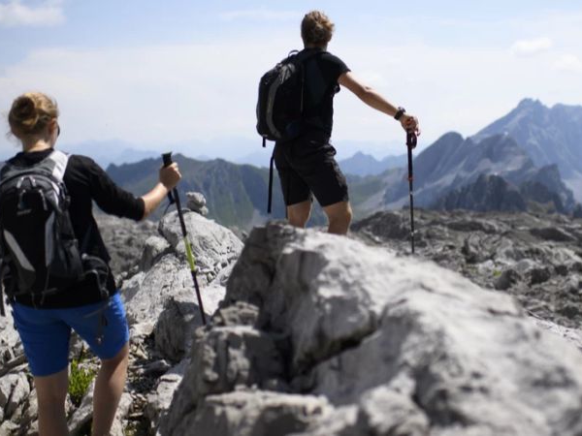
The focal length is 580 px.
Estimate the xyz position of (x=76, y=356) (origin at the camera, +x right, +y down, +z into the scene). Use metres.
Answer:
(-4.43, 2.86, 12.34)

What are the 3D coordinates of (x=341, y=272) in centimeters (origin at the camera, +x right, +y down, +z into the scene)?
(43, 46, 479)

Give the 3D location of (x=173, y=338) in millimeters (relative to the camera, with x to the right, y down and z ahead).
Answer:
(-2299, 2369, 11541)

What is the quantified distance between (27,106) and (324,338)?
3.69m

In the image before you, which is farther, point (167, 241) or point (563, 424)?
point (167, 241)

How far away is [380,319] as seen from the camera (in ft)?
14.0

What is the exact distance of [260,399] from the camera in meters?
4.47

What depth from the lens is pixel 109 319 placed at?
20.3ft

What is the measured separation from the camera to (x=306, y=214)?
30.4 ft

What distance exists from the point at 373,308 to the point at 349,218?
4567mm

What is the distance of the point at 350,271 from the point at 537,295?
34412mm

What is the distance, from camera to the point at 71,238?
5686 millimetres

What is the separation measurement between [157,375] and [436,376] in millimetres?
8488

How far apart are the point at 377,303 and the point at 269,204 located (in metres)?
5.24

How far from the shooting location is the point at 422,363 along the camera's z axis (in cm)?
364

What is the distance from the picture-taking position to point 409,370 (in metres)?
3.68

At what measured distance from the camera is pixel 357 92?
818 cm

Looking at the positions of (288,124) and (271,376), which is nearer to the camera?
(271,376)

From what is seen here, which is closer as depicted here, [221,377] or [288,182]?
[221,377]

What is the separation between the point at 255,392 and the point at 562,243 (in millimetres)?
72814

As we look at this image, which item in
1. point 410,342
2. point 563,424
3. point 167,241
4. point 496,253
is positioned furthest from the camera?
point 496,253

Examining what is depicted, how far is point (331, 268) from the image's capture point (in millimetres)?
4859

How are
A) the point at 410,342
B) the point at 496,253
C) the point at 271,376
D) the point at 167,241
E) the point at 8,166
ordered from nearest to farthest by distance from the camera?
1. the point at 410,342
2. the point at 271,376
3. the point at 8,166
4. the point at 167,241
5. the point at 496,253
